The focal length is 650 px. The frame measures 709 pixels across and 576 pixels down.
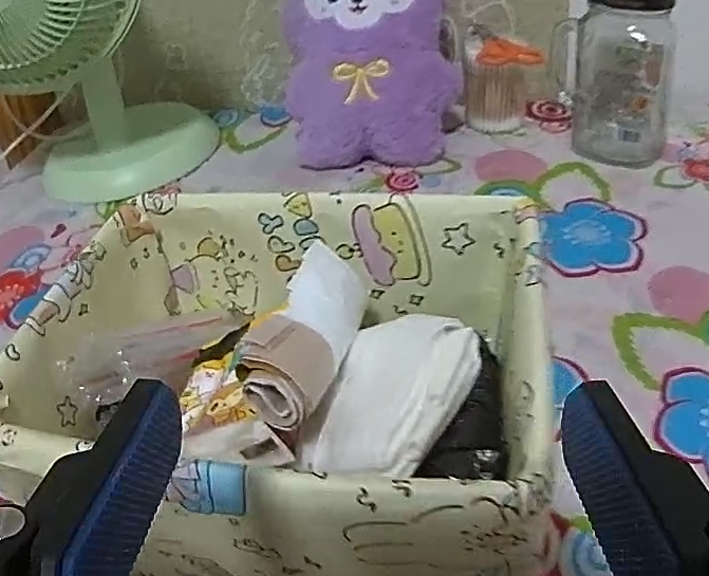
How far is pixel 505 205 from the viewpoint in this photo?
0.898ft

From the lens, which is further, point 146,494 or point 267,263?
point 267,263

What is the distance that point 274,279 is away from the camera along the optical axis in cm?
31.4

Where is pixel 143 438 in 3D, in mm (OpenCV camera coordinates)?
(-34, 25, 100)

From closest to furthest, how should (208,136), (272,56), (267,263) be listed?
1. (267,263)
2. (208,136)
3. (272,56)

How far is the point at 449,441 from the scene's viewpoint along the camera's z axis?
213 millimetres

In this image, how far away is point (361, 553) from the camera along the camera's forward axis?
0.182 m

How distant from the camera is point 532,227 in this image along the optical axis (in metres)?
0.257

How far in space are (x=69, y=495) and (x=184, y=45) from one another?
61.7cm

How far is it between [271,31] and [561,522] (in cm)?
52.2

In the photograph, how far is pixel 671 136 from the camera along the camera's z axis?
20.06 inches

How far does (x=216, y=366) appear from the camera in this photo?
0.259 m

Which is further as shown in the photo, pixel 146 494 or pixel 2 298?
pixel 2 298

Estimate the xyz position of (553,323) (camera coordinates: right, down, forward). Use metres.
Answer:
(0.110, 0.021, 0.351)

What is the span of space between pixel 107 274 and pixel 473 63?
36.1cm

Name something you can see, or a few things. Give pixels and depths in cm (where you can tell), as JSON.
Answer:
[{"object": "jar", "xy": [623, 78], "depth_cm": 43.7}, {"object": "small cup", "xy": [497, 89], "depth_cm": 51.9}, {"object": "flowered counter", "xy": [691, 302], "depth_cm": 34.7}, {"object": "crinkly clear packet", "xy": [131, 358]}, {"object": "green fan", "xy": [26, 17], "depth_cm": 38.5}, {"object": "folded white cloth", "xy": [406, 396], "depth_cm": 21.4}]

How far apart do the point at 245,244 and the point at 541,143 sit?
1.029 feet

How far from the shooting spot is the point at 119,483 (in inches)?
3.51
